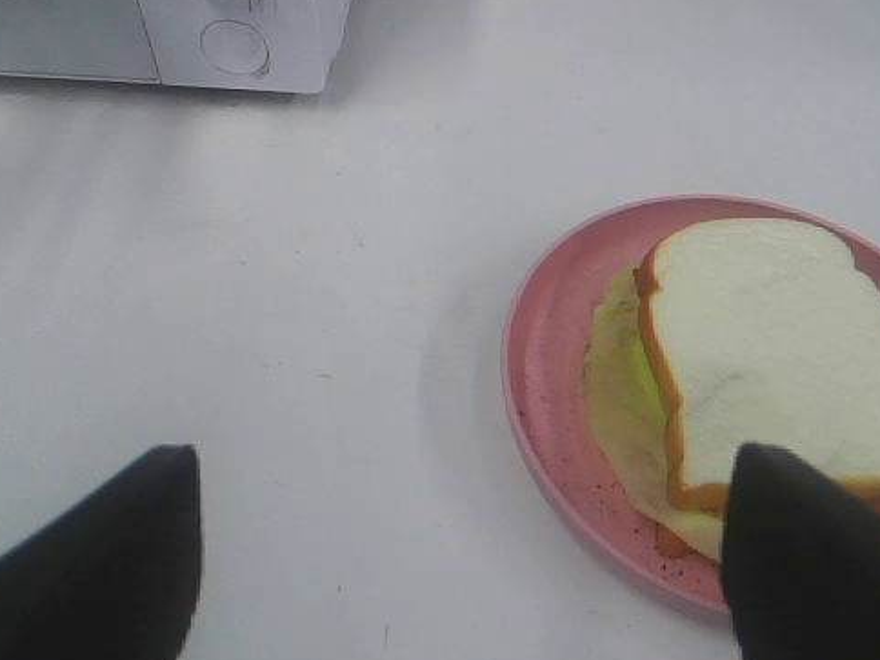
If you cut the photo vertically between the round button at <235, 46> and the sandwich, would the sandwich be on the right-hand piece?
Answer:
yes
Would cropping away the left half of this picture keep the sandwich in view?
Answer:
yes
